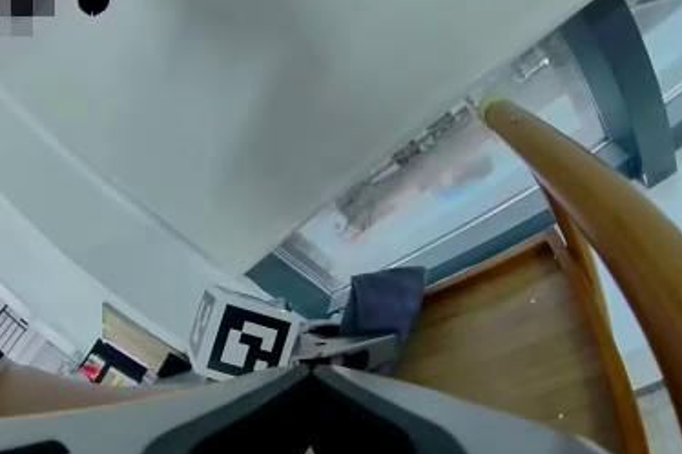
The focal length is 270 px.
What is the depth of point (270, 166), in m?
0.465
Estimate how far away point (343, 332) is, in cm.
28.2
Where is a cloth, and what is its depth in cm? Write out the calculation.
Pixel: (383, 303)
Edges: (346, 307), (413, 324)
Size in pixels = √((413 - 346)² + (324 - 307)²) = 69 px
True size ≈ 7.5 cm
Depth = focal length · true size / size in pixels = 270 · 7.5 / 69 = 29.3 cm
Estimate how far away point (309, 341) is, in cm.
23.8
